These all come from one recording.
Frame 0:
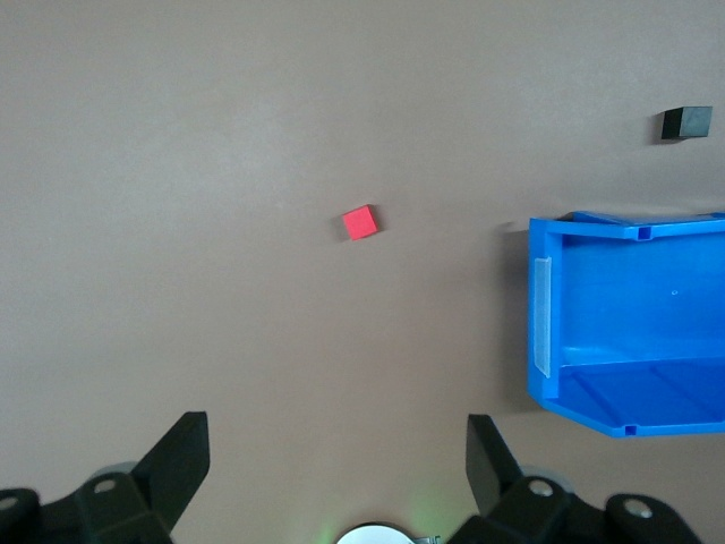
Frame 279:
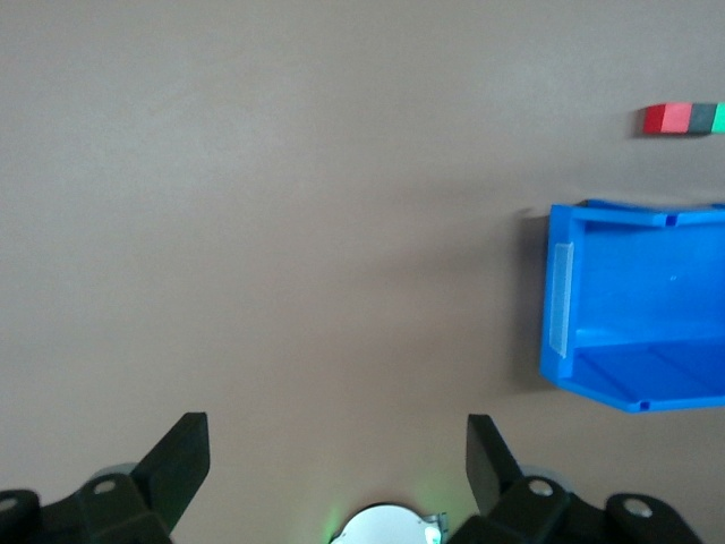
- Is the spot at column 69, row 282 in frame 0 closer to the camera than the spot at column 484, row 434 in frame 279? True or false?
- False
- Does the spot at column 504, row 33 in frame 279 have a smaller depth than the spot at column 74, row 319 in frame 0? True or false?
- True
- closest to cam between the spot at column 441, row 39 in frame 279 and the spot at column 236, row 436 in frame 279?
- The spot at column 441, row 39 in frame 279
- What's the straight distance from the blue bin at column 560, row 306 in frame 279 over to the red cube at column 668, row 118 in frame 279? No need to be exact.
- 27 cm
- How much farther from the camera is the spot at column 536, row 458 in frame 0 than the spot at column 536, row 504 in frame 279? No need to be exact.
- 56 cm
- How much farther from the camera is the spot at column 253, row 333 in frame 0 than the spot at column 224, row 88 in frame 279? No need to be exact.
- 10 cm
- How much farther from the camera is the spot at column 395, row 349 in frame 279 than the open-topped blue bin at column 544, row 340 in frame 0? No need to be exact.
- 9 cm
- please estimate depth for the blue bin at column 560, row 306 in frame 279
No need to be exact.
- 58 cm
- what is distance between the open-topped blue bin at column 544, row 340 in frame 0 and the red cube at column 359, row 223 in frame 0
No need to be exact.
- 28 cm
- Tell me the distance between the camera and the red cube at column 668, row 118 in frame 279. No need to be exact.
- 54 cm
